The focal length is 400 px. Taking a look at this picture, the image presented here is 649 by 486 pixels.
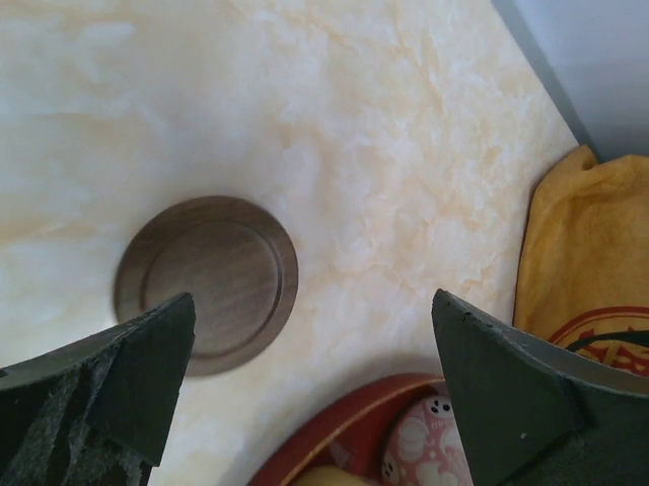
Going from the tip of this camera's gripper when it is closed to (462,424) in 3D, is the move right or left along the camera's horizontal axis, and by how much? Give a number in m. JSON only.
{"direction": "right", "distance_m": 0.045}

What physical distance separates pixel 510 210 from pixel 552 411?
29.0cm

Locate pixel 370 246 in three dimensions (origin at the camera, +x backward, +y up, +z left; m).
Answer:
(-0.249, 0.000, -0.029)

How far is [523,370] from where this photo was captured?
0.083 metres

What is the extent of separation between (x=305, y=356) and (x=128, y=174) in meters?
0.141

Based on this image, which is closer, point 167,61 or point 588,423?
point 588,423

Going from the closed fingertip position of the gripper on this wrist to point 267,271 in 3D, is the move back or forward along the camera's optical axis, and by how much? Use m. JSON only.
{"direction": "forward", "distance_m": 0.054}

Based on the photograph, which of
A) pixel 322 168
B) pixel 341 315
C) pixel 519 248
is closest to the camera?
pixel 322 168

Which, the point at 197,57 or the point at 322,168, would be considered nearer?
the point at 197,57

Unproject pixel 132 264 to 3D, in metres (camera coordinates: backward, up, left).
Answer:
(-0.167, -0.008, 0.081)

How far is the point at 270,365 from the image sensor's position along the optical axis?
22.4 centimetres

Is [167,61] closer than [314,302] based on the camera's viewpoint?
Yes

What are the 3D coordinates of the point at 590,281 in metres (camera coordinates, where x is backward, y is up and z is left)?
(-0.338, -0.031, -0.229)

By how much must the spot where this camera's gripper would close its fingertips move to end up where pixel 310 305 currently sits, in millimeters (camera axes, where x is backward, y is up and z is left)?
(-83, -14, 4)

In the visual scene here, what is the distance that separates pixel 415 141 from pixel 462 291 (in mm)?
134

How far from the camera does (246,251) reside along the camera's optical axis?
0.195m

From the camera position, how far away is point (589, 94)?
353 millimetres

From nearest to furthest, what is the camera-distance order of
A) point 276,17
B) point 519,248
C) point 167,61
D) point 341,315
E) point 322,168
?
point 167,61 < point 276,17 < point 322,168 < point 341,315 < point 519,248

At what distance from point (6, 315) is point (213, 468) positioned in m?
0.132

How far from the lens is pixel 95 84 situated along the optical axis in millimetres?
148

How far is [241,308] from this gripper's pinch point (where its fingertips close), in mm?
63

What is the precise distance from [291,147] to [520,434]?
0.524 feet

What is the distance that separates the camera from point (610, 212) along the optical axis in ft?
1.087

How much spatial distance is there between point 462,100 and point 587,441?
249mm

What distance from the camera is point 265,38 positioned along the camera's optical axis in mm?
182

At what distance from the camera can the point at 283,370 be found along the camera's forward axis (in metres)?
0.230

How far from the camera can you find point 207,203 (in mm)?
180
